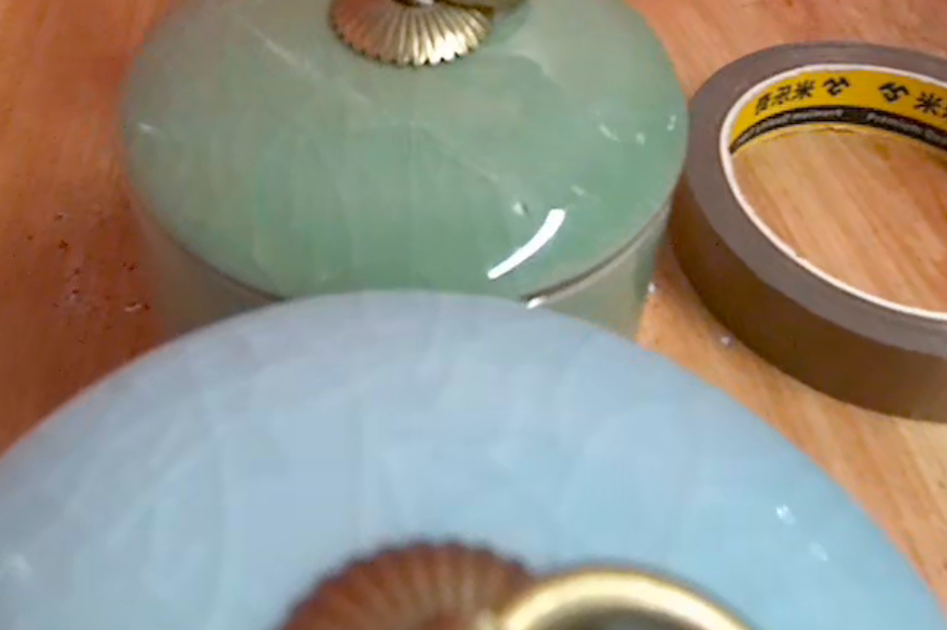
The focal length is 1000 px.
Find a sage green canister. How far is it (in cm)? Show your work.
Location: (407, 114)
Edge pixels: (123, 126), (684, 132)
Apparent size = sqrt((684 - 123)^2 + (132 - 126)^2) = 561 px
Physical size: about 7.6 cm
Distance = focal length * physical size / apparent size = 1000 * 7.6 / 561 = 13.5 cm
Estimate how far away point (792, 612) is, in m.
0.064
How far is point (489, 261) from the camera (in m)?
0.118
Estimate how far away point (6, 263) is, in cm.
22.8
